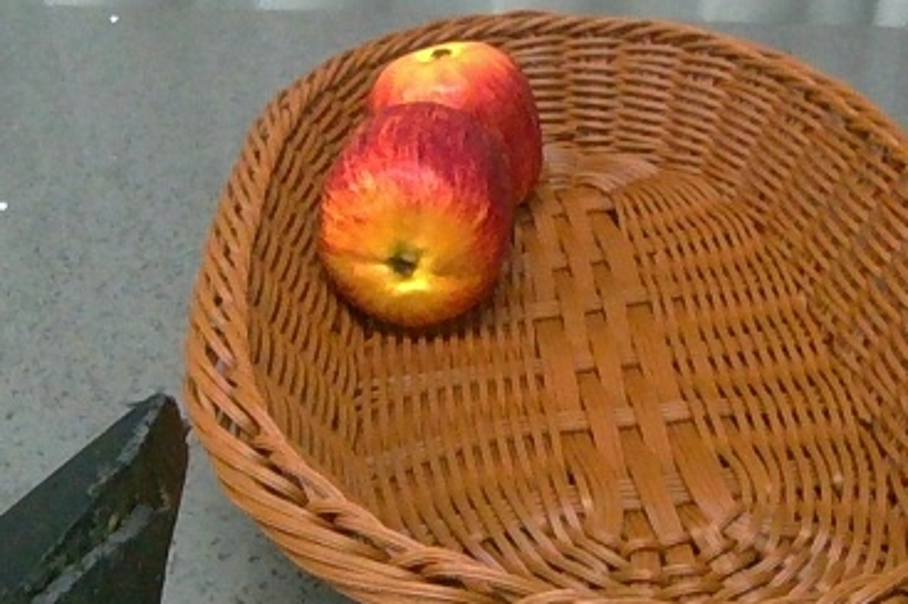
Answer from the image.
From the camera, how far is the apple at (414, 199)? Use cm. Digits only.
30.8
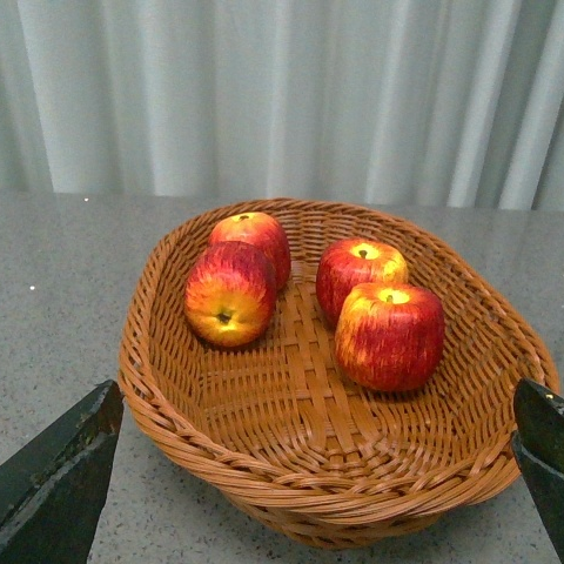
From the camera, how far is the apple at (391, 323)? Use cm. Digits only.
27.1
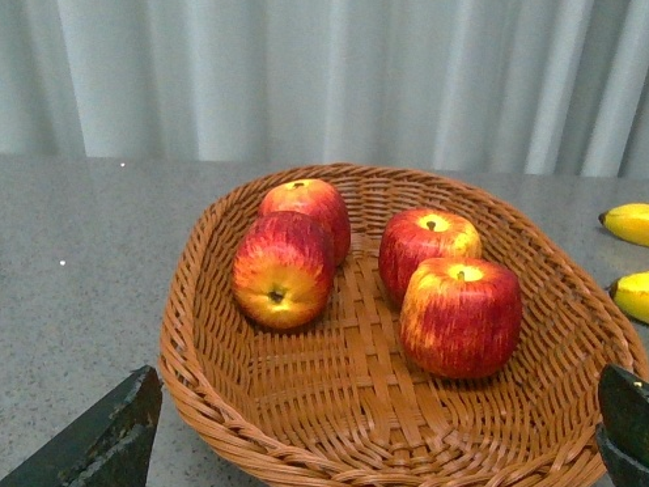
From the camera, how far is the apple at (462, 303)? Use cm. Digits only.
27.1
